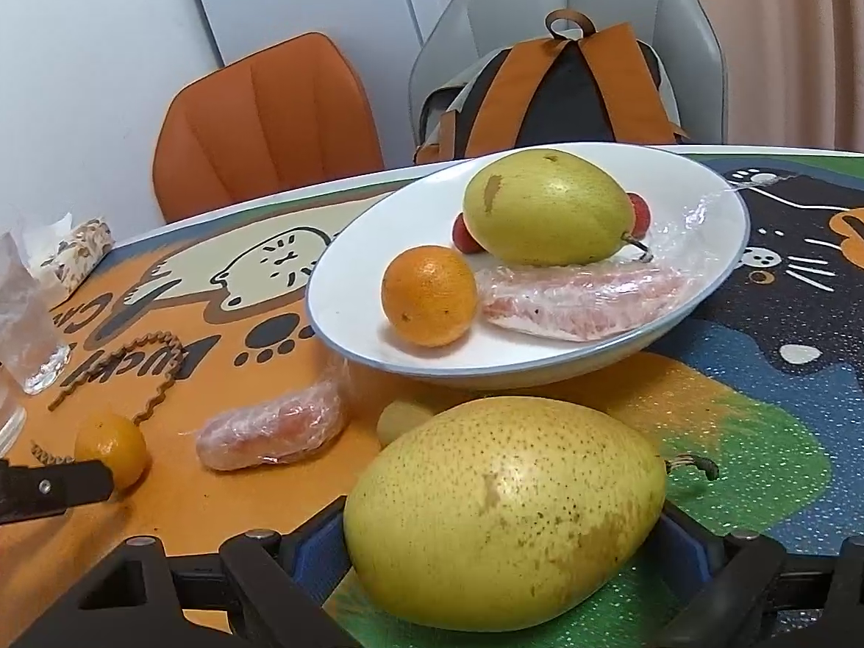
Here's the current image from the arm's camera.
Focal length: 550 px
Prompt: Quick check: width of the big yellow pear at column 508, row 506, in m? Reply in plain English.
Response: Edge to edge, the big yellow pear at column 508, row 506 spans 0.072 m.

